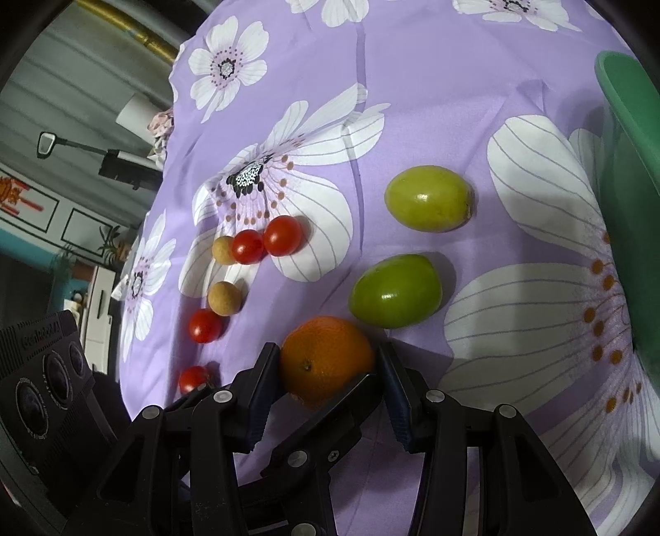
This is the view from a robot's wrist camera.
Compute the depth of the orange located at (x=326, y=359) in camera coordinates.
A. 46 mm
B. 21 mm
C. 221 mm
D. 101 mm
D.
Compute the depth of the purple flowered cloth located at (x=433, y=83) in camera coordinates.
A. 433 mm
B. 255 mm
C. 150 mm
C.
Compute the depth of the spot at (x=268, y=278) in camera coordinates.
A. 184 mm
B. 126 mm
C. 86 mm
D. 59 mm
A.
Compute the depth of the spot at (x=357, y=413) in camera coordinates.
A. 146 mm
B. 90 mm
B.
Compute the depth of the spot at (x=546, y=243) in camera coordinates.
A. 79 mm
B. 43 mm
A.
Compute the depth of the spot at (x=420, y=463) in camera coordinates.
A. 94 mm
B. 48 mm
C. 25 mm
A.
